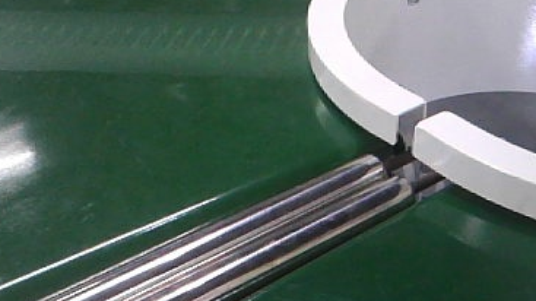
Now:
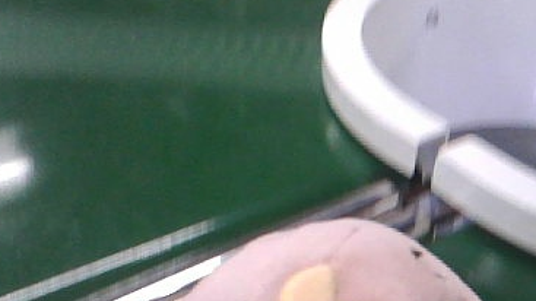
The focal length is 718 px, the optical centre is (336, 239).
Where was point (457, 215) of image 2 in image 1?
[439, 178]
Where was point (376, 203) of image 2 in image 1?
[361, 173]
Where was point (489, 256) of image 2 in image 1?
[471, 215]
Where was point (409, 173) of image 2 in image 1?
[392, 143]
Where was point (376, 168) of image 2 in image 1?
[361, 141]
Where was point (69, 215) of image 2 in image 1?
[83, 197]
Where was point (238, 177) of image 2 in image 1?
[235, 156]
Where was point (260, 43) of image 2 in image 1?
[250, 29]
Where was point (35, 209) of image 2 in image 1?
[52, 193]
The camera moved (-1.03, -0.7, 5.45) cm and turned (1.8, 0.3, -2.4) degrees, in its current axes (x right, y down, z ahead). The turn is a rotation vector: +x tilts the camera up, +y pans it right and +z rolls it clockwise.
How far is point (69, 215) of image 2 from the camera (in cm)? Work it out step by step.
Same point in image 1: (83, 197)
Lens distortion: small
Without the rotation = (83, 197) rotated by (-1.8, -0.3, 2.4) degrees = (81, 209)
Shift in x = 81 - 69 = 12 px
Pixels from centre = 81 - 336 = -255 px
Depth = (focal length · move right - pixels from centre · move ahead) / shift = (718 · (-1.03) - (-255) · 5.45) / 12 = (-739.54 - (-1389.75)) / 12 = 650.21 / 12 = 54.2 cm
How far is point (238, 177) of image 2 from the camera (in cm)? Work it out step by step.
Same point in image 1: (235, 156)
Lens distortion: small
Without the rotation = (235, 156) rotated by (-1.8, -0.3, 2.4) degrees = (235, 175)
Shift in x = 235 - 238 = -3 px, too small to triangulate
Estimated depth ≈ 58.9 cm
